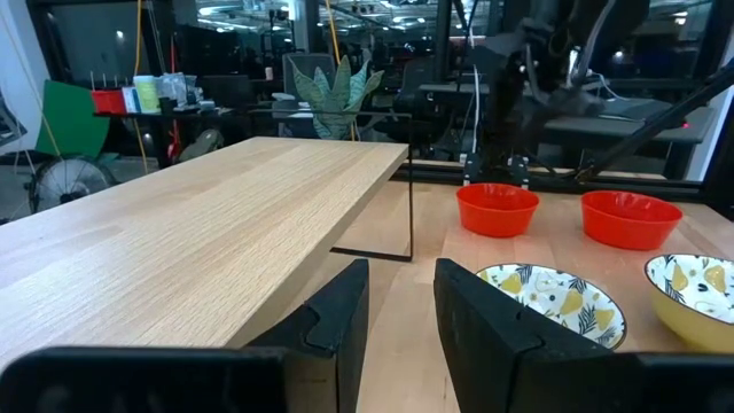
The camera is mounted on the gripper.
[request] Suppose the picture is rotated 270 degrees counterclockwise. Is the patterned mini bowl at column 692, row 279 then in the bottom or top half? Return JSON.
[reply] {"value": "bottom"}
[request] Could the gripper sweep through the whole left half of the photo and hit the red mini bowl at column 496, row 217? Return JSON.
[reply] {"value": "no"}
[request] In normalised coordinates running from -1 at the left edge to +1 at the right edge, is the red mini bowl at column 496, row 217's horizontal coordinate positive or negative? Return JSON.
[reply] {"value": "positive"}
